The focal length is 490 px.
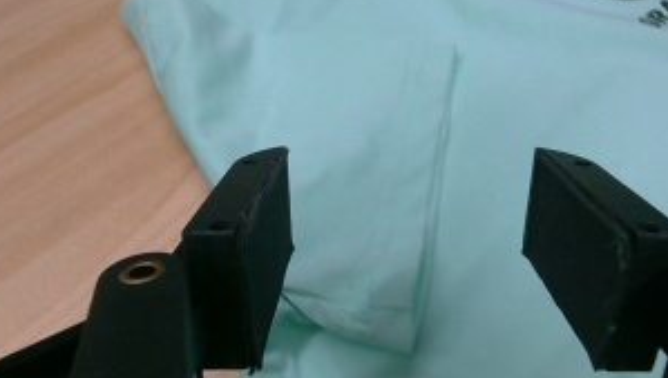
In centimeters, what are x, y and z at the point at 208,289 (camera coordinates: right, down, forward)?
(-1.8, 1.5, 7.4)

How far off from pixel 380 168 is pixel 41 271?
0.404 ft

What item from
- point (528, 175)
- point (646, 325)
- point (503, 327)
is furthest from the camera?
point (528, 175)

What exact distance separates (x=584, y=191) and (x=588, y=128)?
0.111 metres

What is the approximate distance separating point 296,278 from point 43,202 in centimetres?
10.2

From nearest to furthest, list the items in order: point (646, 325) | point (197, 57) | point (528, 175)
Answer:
point (646, 325), point (528, 175), point (197, 57)

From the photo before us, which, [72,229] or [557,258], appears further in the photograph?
[72,229]

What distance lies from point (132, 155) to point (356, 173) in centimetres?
8.8

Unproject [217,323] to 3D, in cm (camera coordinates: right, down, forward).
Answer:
(-1.7, 2.0, 7.5)

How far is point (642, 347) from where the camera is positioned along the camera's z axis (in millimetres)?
70

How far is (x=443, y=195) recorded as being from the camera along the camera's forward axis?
0.555ft

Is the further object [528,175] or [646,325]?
[528,175]

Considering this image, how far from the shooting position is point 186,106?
0.665 feet

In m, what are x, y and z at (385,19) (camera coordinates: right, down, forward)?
(0.023, -0.075, 0.213)

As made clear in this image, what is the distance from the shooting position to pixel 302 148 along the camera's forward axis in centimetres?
18.6

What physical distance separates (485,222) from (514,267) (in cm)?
1.8

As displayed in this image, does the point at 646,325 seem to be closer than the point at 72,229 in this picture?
Yes

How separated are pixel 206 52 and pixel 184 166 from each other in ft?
0.192

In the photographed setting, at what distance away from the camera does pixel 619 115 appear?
17.7cm

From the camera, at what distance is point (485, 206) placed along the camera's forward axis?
16.5 centimetres

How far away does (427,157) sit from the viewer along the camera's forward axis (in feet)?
0.581

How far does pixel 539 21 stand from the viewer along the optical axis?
7.97 inches

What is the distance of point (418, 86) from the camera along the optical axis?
193mm
